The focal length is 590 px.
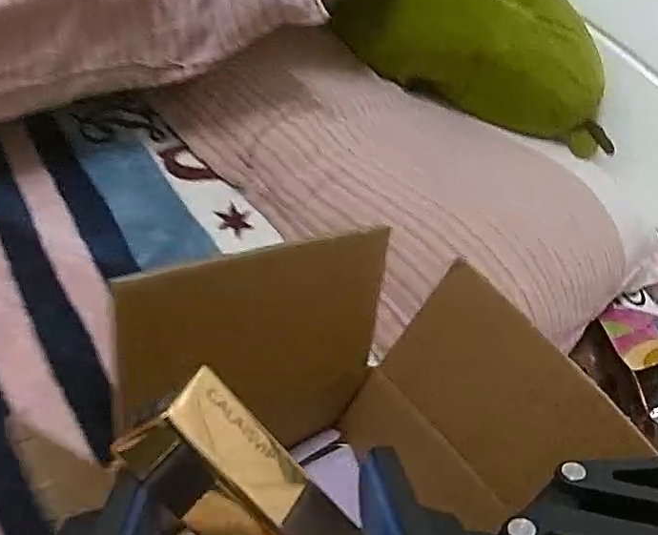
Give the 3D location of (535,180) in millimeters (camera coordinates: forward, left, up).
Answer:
(527, -196, 83)

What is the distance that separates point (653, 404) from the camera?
0.460m

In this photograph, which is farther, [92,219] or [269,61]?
[269,61]

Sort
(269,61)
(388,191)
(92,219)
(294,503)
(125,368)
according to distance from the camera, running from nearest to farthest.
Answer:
1. (294,503)
2. (125,368)
3. (92,219)
4. (388,191)
5. (269,61)

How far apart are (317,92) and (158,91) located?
156 millimetres

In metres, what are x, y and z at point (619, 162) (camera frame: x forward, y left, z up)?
(0.655, -0.361, 0.133)

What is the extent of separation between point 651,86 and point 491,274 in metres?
0.413

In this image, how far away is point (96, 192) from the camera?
446 mm

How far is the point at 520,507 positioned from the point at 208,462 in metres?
0.183

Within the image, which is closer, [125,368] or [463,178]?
[125,368]

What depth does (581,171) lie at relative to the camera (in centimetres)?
58.0

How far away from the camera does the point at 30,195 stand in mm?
415

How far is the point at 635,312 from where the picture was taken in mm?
539

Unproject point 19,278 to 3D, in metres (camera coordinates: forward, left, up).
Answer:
(0.351, 0.205, -0.005)

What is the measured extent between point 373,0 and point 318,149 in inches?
9.42

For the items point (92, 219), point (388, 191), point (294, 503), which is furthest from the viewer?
point (388, 191)

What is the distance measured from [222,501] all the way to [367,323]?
0.158 metres

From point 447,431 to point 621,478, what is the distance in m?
0.120

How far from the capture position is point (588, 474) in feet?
0.441

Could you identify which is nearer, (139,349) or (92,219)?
(139,349)

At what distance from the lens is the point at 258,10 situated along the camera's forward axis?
437 mm

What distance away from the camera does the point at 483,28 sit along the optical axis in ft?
1.867

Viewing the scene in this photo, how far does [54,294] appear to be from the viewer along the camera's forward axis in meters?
0.355
